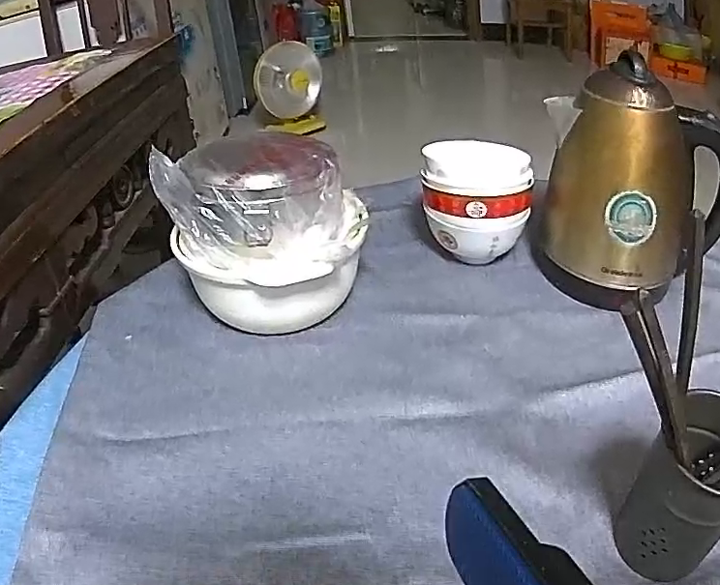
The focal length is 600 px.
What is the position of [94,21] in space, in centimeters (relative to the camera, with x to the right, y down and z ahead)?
(-68.1, -75.8, 138.7)

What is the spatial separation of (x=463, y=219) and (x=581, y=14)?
13.847 ft

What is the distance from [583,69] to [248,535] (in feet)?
13.33

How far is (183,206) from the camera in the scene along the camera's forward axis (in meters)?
0.48

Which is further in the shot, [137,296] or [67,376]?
[137,296]

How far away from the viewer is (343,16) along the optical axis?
13.996 ft

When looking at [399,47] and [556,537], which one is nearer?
[556,537]

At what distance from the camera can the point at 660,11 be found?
12.785ft

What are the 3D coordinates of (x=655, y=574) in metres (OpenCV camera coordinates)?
(0.207, 0.176, 0.326)

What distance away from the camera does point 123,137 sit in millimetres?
693

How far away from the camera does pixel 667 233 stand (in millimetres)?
519

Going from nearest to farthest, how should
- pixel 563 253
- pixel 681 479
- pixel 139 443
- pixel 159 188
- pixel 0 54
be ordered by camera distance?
1. pixel 681 479
2. pixel 139 443
3. pixel 159 188
4. pixel 563 253
5. pixel 0 54

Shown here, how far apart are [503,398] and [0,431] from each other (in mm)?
422

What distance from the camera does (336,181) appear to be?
50.4 cm

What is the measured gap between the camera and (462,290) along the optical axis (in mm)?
594

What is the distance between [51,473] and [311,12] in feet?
13.34

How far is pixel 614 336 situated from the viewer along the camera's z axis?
0.53m

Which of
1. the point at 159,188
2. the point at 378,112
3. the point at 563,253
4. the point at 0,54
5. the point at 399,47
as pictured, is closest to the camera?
the point at 159,188

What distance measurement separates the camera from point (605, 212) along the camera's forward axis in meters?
0.52

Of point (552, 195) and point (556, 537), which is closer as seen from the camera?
point (556, 537)

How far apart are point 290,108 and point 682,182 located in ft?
7.47

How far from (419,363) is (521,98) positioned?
2979mm

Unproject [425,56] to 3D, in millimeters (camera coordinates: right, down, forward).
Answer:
(518, -1613, 3897)
